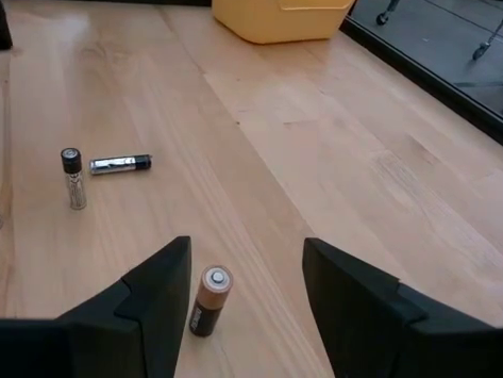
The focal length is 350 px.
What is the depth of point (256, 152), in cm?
29.7
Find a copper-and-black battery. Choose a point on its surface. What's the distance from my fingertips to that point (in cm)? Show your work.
Where the fingertips would meet: at (250, 248), depth ≈ 10.9 cm
Copper-and-black battery: at (216, 278), depth ≈ 14.9 cm
Ahead = object depth - fingertip depth = 14.9 - 10.9 = 4.0 cm
Right of the fingertips ≈ -1.1 cm
Down from the fingertips ≈ 2.0 cm
Straight-line distance = sqrt(ahead^2 + right^2 + down^2) = sqrt(4.0^2 + (-1.1)^2 + 2.0^2) = 4.6 cm
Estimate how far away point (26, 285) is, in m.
0.181
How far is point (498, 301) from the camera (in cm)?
23.0
